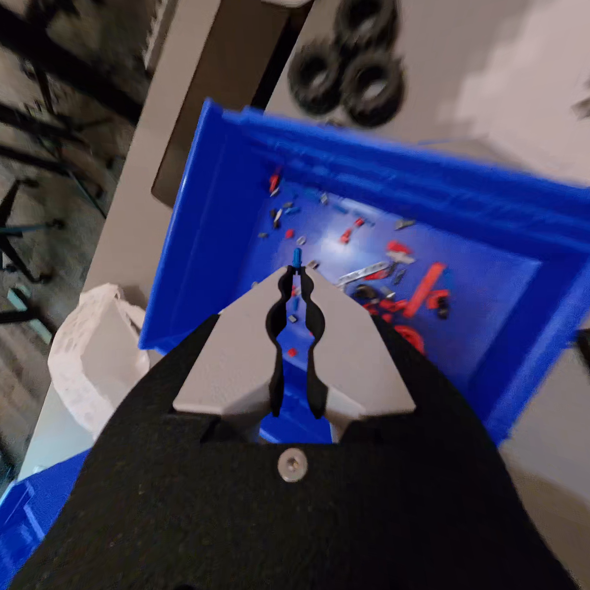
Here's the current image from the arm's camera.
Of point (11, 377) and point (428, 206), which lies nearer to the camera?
point (428, 206)
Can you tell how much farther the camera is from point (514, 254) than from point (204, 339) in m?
0.120 m
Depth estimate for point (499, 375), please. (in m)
0.188 m
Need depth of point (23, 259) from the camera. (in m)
1.779 m
